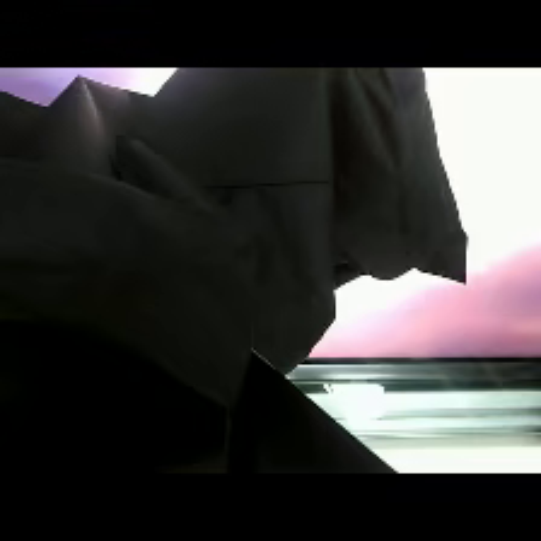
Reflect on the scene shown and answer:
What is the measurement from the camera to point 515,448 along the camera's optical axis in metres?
0.415

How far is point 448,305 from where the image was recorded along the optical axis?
1.240 ft

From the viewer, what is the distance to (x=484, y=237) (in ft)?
1.158

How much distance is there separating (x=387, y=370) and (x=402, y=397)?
23mm

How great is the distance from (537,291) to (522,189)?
0.076 metres

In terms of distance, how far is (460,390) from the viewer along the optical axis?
1.311ft

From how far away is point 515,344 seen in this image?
0.392m

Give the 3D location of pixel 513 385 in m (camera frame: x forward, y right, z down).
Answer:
(0.400, 0.200, 0.061)

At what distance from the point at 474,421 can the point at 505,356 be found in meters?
0.053

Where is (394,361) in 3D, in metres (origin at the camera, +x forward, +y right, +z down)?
(0.394, 0.114, 0.043)

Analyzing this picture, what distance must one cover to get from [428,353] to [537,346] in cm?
7.7

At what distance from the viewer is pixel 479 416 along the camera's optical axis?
0.406m

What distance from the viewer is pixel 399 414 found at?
40.2 cm

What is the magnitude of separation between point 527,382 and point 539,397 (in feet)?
0.049

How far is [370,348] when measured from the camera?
0.390 metres

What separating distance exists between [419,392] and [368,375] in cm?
4.0

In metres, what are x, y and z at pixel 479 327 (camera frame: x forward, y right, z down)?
(0.384, 0.170, 0.019)

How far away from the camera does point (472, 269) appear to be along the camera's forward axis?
36.4 cm
